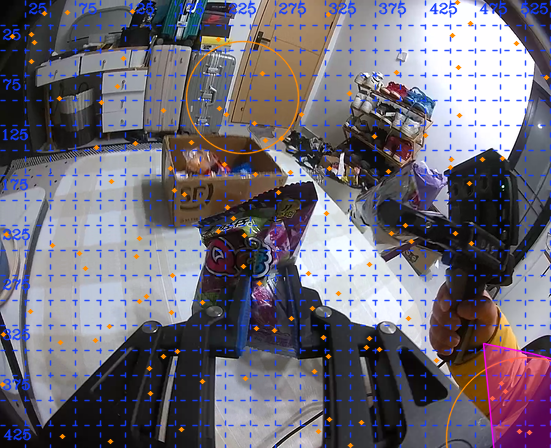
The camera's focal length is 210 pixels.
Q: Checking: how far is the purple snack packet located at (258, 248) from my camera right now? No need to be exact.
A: About 4 in
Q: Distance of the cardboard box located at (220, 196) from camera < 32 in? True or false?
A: True
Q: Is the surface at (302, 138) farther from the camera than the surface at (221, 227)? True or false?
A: True
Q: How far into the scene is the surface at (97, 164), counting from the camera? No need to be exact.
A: About 17 in
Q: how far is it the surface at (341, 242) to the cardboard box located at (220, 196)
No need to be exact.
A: About 11 in
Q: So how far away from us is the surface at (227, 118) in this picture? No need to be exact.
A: About 86 in
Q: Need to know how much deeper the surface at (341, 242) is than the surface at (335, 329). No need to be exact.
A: About 16 in
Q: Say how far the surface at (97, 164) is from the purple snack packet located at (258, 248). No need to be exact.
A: About 23 in
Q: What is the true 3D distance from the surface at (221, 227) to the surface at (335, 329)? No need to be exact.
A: About 4 in
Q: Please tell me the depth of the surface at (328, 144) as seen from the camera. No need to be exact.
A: About 83 in
